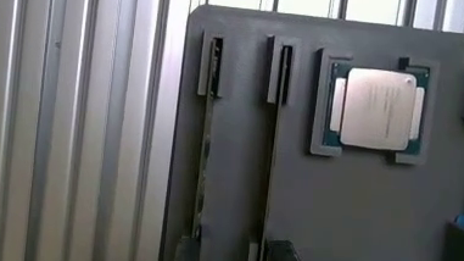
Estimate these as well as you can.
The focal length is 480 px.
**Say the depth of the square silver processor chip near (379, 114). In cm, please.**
25.7 cm.

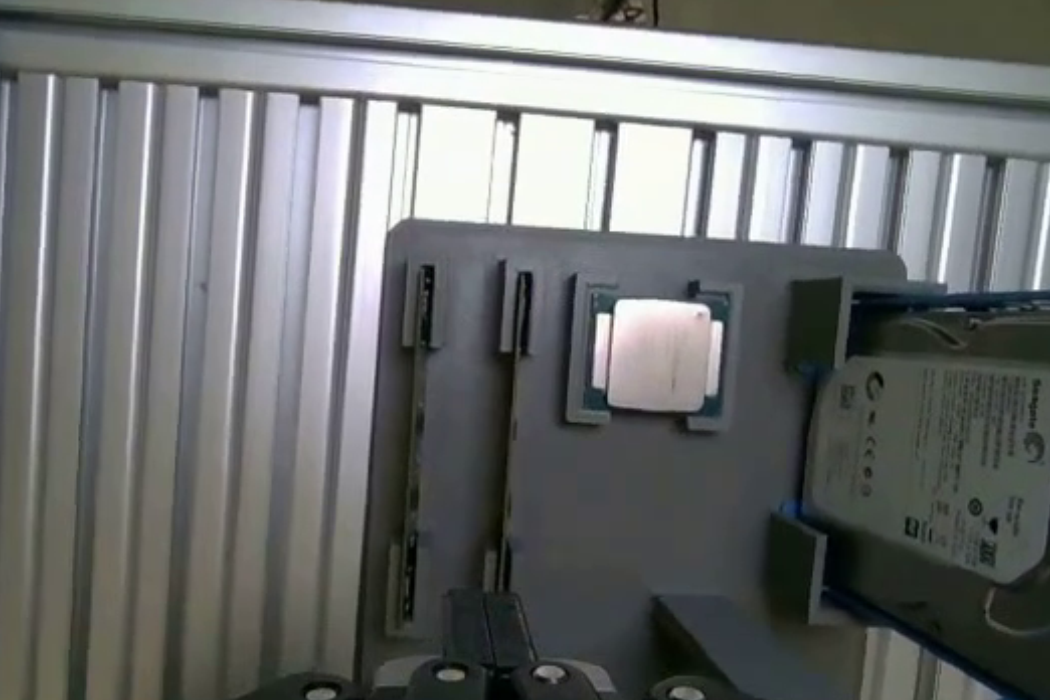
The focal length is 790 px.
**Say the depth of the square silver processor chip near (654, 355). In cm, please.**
30.1 cm.

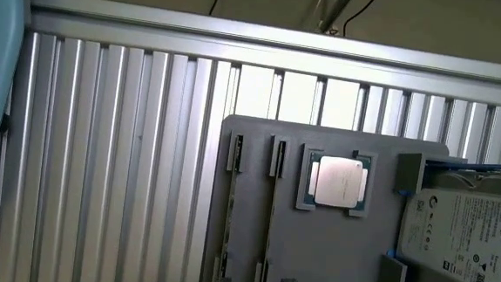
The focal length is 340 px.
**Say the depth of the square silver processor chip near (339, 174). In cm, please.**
29.6 cm.

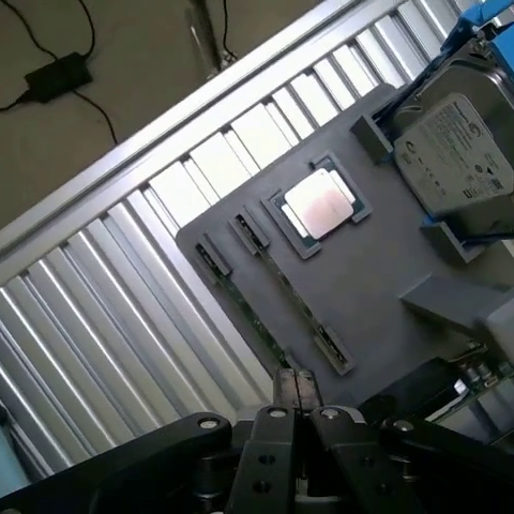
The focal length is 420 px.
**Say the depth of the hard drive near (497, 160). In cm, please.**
21.0 cm.

